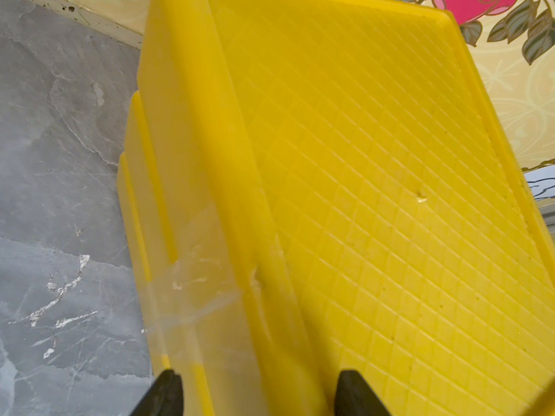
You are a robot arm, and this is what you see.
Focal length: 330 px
Getting the fingertips onto the yellow plastic drawer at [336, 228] requires moving 3.1 centimetres to the right, 2.7 centimetres up and 4.1 centimetres forward.
